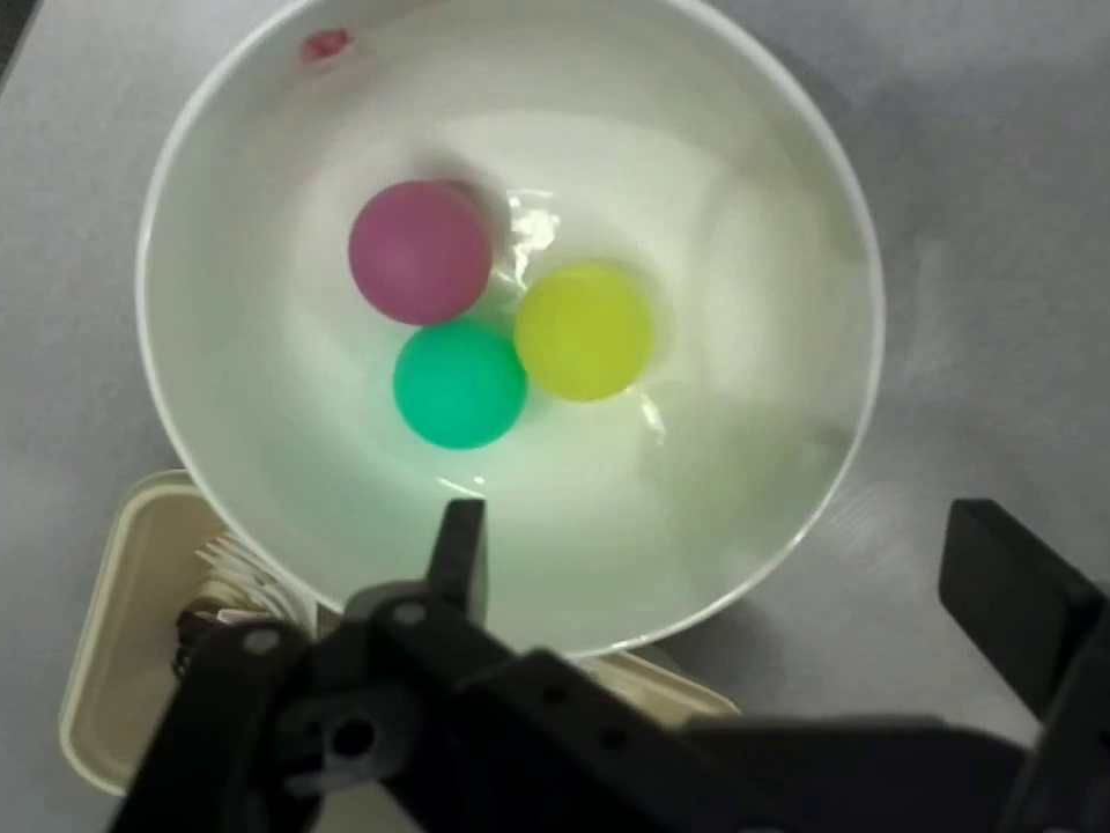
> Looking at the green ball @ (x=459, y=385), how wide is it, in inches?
Around 1.5 inches.
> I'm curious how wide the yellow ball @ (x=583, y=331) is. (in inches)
Around 1.6 inches.
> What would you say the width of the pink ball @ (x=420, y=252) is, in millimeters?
Around 38 millimeters.
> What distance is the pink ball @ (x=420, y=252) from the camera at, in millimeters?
Around 226 millimeters.
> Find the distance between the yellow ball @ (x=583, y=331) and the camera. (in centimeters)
Around 23.8 centimeters.
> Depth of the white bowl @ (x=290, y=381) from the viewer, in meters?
Around 0.252 meters.
